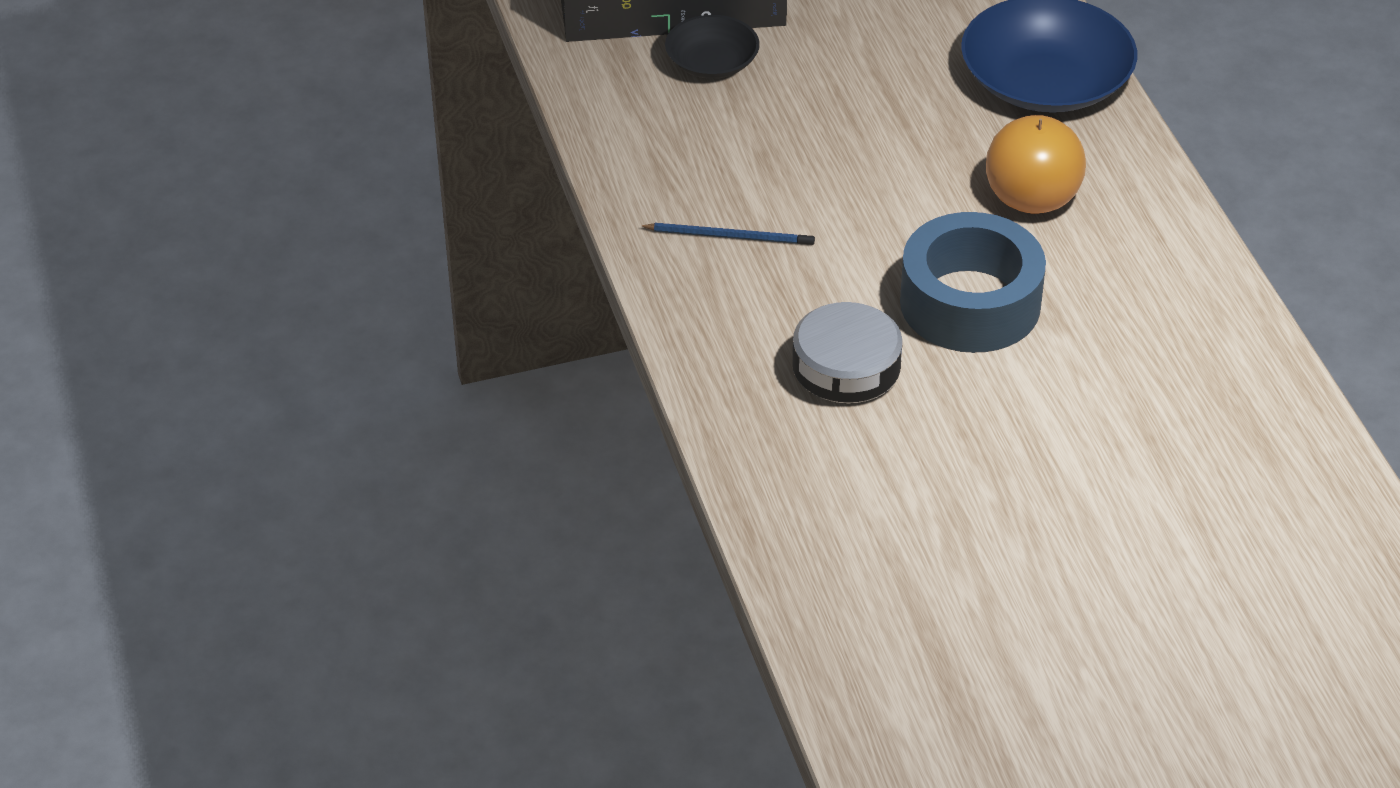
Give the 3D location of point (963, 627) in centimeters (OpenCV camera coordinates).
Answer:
(18.9, 16.8, 197.3)

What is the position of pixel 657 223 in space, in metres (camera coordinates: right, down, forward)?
(-0.035, -0.141, 2.266)

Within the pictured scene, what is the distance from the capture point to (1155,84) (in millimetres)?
3643

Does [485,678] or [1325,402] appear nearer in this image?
[1325,402]

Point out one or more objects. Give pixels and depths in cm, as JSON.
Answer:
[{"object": "pencil", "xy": [731, 233], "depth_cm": 225.8}]

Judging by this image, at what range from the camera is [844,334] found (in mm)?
2134

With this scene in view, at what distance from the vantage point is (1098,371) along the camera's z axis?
7.066ft

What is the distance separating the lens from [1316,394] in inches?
84.07

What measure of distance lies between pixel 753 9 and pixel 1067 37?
0.915 ft

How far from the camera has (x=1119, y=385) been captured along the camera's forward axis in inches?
84.37

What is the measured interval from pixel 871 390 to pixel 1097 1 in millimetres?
1782

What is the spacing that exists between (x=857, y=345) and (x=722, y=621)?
926 millimetres

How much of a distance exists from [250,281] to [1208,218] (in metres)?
1.47

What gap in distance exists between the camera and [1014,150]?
88.04 inches

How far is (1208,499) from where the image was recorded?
205.9 cm

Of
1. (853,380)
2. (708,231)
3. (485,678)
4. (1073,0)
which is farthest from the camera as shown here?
(485,678)

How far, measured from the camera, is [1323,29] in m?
3.72

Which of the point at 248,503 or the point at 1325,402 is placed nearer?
the point at 1325,402
